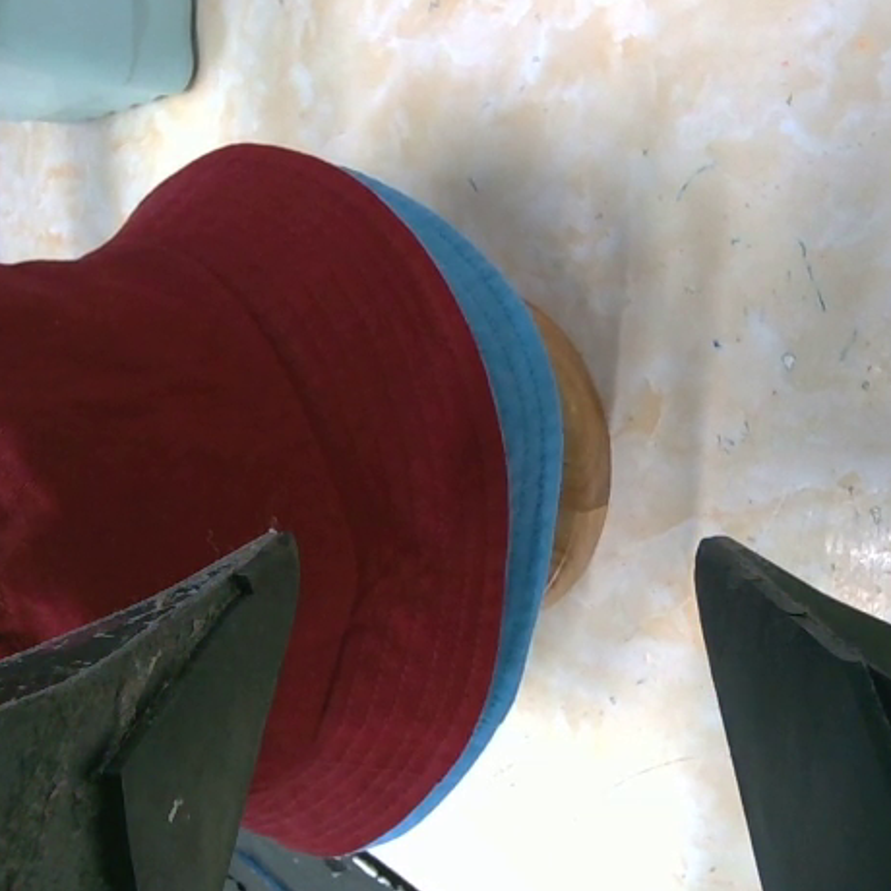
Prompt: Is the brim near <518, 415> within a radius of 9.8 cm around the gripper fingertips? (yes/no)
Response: yes

